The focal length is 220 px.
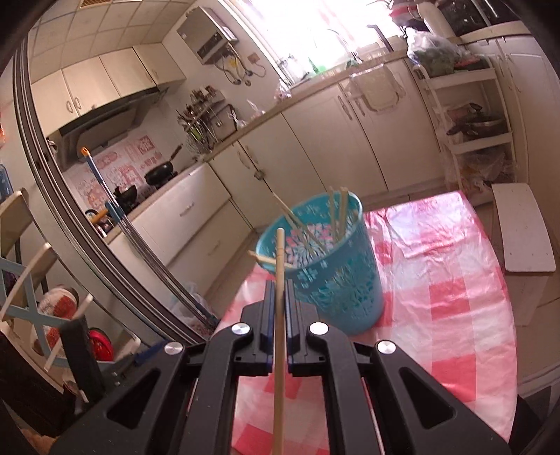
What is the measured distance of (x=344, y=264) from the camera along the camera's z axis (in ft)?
0.620

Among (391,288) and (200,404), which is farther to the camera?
(391,288)

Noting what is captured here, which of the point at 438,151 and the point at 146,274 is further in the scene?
the point at 146,274

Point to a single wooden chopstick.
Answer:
(279, 315)

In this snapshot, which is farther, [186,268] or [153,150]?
[153,150]

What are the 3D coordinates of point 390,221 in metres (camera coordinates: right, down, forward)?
(0.224, -0.027, 0.395)

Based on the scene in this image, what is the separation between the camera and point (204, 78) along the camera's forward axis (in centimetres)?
153.1

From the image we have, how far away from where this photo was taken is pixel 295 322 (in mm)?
86

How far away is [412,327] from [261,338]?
0.233 meters

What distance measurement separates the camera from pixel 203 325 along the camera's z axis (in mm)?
802

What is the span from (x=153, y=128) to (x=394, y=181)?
84.99 inches

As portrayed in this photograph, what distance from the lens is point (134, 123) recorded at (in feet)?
4.766

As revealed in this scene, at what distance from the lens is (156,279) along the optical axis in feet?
3.645

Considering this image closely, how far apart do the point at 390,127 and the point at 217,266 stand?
139.3cm

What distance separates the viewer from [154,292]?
42.64 inches

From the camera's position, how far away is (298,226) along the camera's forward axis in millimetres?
294

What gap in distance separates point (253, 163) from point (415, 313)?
4.376ft

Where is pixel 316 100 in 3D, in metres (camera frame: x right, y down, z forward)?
(0.193, -0.702, 0.959)

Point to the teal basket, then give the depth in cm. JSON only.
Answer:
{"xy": [335, 276], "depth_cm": 19.2}
